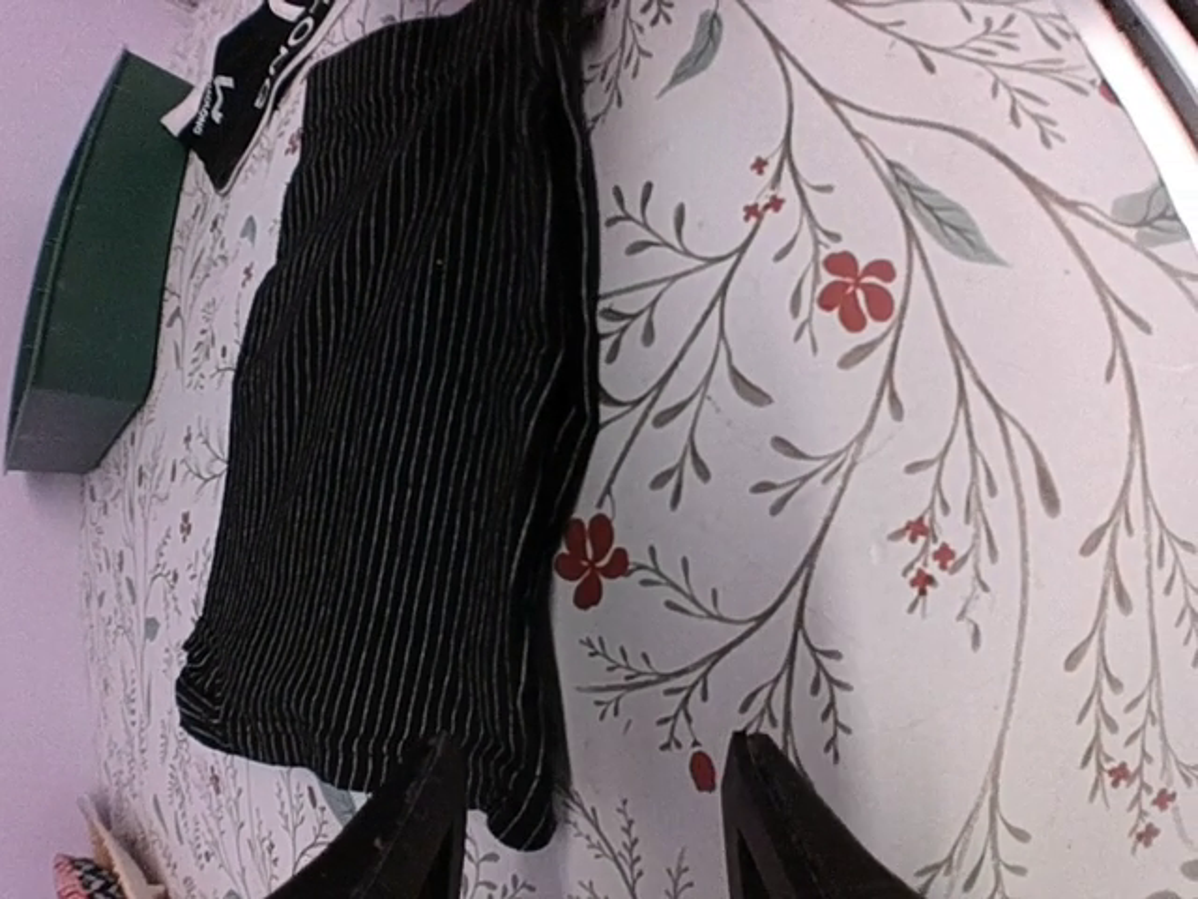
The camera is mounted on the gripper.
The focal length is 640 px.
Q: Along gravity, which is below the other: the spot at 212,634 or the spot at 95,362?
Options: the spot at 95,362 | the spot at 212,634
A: the spot at 212,634
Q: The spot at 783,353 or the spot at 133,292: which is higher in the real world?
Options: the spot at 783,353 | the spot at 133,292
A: the spot at 133,292
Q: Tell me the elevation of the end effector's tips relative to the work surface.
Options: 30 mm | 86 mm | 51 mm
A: 30 mm
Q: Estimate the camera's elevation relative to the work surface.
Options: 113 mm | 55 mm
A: 113 mm
